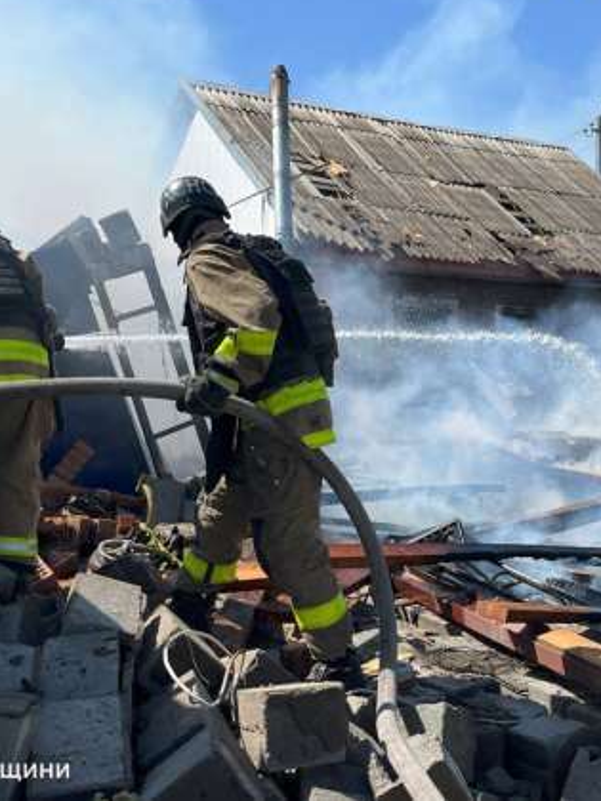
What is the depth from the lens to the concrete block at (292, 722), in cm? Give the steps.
Edges: (237, 727), (349, 727)
True span across the line of sight ≈ 31.5 cm
Span in pixels = 349 - 237 = 112 px
Focal length ≈ 980 px
Depth = focal length * true span / span in pixels = 980 * 31.5 / 112 = 275.6 cm
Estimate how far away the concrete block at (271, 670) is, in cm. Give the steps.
Edges: (237, 685), (298, 677)
True span across the line of sight ≈ 19.6 cm
Span in pixels = sqrt((298 - 237)^2 + (685 - 677)^2) = 62 px
Depth = focal length * true span / span in pixels = 980 * 19.6 / 62 = 309.8 cm
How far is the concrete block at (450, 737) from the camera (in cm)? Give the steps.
Edges: (403, 703), (475, 762)
True span across the line of sight ≈ 29.0 cm
Span in pixels = sqrt((475 - 403)^2 + (762 - 703)^2) = 93 px
Depth = focal length * true span / span in pixels = 980 * 29.0 / 93 = 305.6 cm
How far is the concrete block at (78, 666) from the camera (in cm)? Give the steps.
Edges: (37, 666), (121, 666)
True span across the line of sight ≈ 25.3 cm
Span in pixels = 121 - 37 = 84 px
Depth = focal length * true span / span in pixels = 980 * 25.3 / 84 = 295.2 cm
